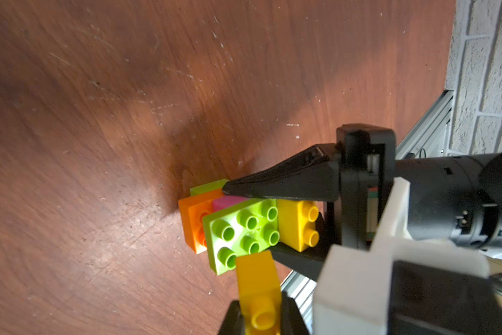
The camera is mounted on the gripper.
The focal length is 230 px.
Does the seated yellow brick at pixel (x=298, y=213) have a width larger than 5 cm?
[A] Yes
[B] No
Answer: [B]
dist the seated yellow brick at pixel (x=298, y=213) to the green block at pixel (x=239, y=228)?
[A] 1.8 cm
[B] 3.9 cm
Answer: [B]
